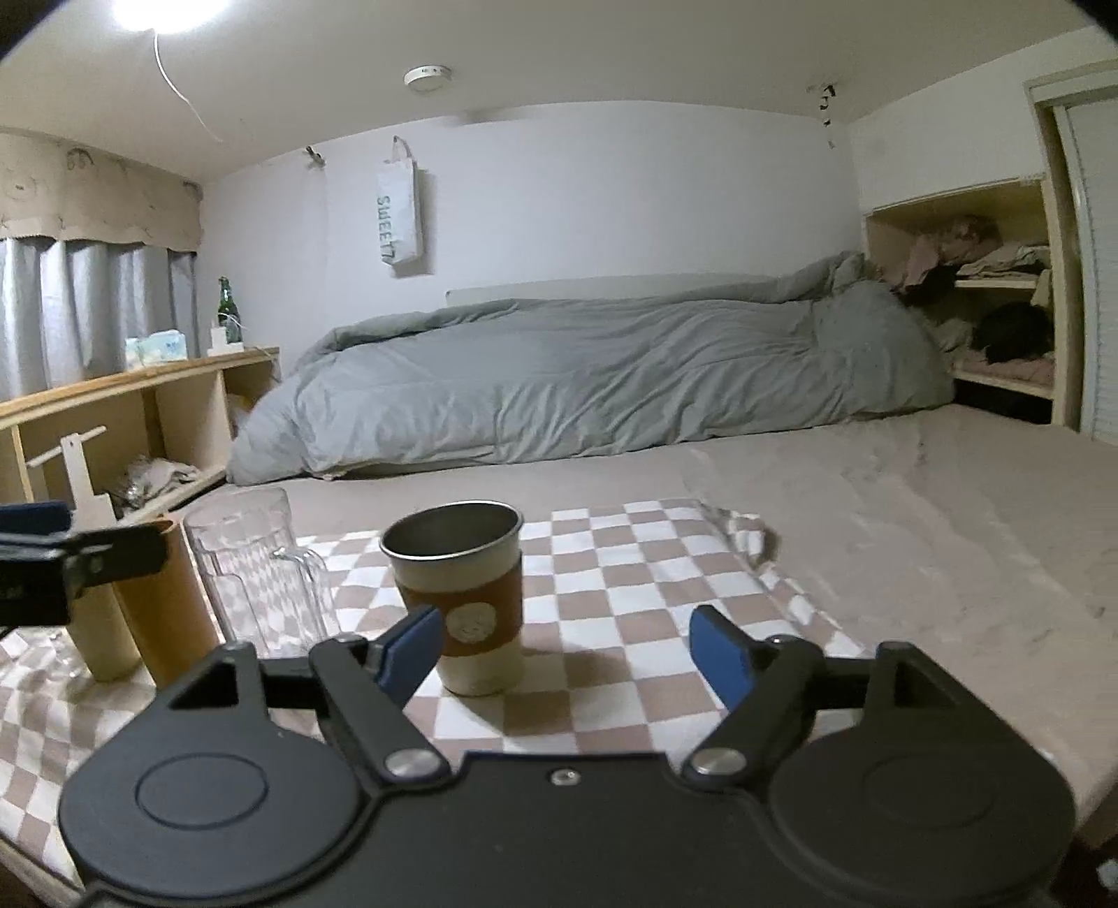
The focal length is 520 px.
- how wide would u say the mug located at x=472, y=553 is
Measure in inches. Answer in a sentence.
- I'd put it at 2.7 in.
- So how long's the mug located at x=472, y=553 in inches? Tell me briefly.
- around 4.7 in
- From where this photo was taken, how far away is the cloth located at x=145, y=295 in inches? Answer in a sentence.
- That's 41.6 in.
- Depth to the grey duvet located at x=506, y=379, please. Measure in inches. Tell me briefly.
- Approximately 45.6 in.
